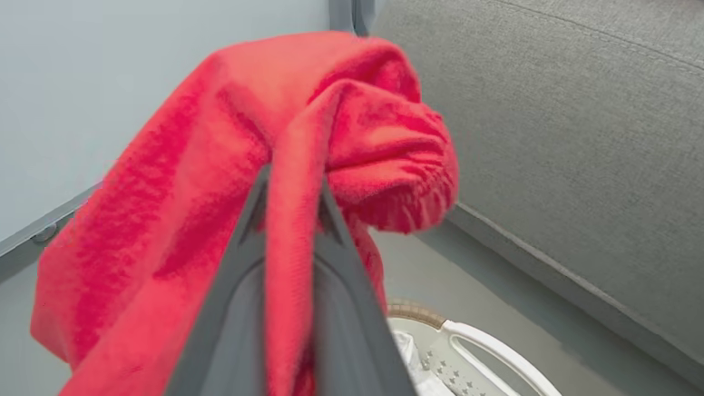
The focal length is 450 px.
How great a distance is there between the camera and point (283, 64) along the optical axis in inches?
4.18

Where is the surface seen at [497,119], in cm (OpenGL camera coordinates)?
(12.7, 7.0, -40.8)

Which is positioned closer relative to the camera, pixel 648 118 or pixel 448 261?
pixel 648 118

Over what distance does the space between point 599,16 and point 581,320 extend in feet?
1.128

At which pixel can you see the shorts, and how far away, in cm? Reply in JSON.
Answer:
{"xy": [241, 158], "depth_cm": 10.0}

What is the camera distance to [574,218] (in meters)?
0.415

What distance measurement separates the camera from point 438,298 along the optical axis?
1.840 ft

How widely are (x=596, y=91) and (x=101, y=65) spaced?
1.618ft

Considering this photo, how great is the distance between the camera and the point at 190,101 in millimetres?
113

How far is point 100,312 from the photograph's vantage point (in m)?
0.125

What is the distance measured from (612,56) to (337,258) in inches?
13.61

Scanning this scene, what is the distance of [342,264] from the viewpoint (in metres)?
0.079

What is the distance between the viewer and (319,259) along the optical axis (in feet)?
0.262

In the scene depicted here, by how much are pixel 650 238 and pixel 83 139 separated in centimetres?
58.3

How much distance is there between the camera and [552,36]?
1.186ft

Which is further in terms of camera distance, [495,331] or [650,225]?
[495,331]

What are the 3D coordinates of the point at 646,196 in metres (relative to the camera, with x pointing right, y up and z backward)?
(0.215, 0.002, -0.361)

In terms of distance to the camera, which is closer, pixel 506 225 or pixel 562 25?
pixel 562 25
